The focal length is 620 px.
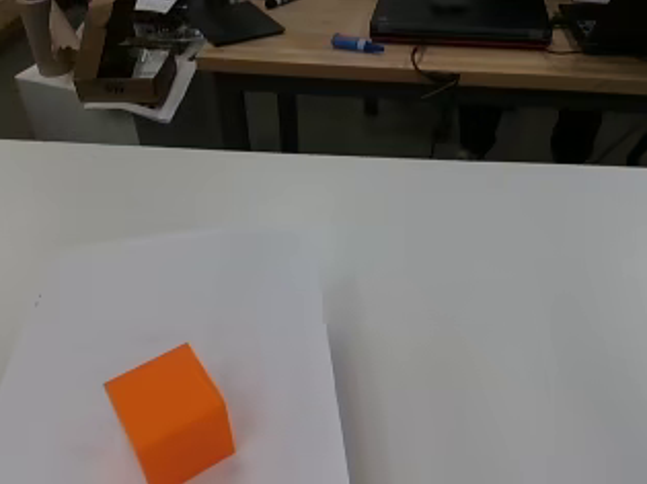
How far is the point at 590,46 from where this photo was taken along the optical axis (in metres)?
1.213

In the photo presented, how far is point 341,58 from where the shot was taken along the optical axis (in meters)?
1.248

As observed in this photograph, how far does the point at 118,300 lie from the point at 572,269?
0.424 m

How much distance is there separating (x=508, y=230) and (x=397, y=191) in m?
0.132

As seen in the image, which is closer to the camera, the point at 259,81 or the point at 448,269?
the point at 448,269

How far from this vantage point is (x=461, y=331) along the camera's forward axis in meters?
0.561

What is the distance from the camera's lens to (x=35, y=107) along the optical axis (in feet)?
5.679

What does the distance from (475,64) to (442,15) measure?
0.163 metres

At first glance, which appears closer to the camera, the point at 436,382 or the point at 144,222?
the point at 436,382

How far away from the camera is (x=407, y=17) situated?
1288 millimetres

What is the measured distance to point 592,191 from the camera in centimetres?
70.4

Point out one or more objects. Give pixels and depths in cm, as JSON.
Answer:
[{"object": "small orange cube", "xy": [171, 413], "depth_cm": 32.7}, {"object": "white sheet", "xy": [169, 325], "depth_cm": 43.3}]

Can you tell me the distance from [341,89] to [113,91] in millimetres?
609

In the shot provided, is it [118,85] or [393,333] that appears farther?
[118,85]

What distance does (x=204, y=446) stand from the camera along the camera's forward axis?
0.340 metres

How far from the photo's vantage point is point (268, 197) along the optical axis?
0.715 metres

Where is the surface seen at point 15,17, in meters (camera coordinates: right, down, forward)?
(-1.579, -1.156, 3.225)

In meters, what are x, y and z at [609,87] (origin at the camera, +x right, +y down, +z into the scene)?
(0.525, -0.286, 1.155)
